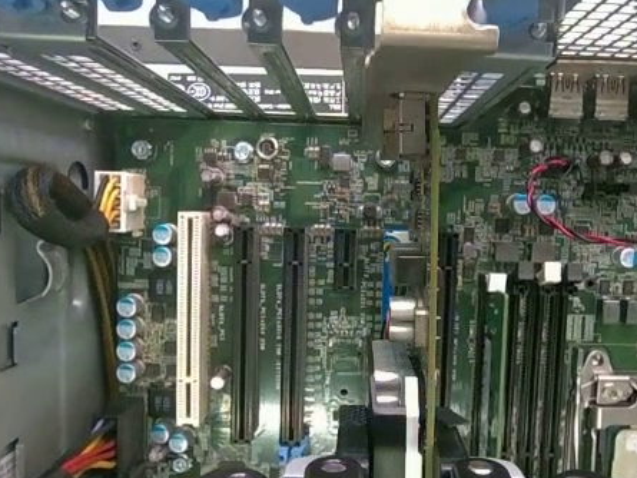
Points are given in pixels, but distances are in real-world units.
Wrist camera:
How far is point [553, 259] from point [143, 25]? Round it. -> 18 cm
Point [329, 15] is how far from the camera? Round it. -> 12 cm
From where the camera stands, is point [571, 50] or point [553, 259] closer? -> Point [571, 50]
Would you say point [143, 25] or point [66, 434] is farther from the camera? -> Point [66, 434]
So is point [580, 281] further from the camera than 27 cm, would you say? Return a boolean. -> False
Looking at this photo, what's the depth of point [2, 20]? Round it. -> 13 cm
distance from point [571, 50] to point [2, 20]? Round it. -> 16 cm
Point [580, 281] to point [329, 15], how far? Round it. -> 15 cm
